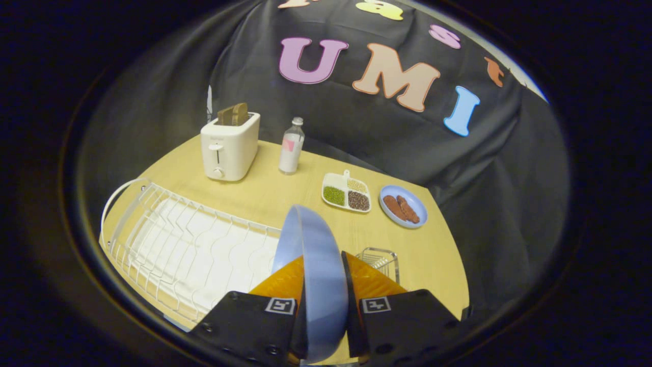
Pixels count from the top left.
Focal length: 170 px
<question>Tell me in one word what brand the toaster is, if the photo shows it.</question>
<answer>Unknown</answer>
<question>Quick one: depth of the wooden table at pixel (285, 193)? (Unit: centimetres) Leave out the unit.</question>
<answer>45.9</answer>
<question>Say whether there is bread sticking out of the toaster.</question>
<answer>Yes, there is bread sticking out of the top of the toaster.</answer>
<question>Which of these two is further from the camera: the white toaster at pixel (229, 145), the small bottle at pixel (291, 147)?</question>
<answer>small bottle</answer>
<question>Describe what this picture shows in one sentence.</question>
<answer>A gripper holds a blue dish above a light wooden table with a toaster, a bottle, a white wire rack and small dishes of food, in front of a black cloth with colourful letters.</answer>
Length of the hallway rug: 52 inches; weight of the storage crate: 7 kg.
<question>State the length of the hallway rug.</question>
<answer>52 inches</answer>
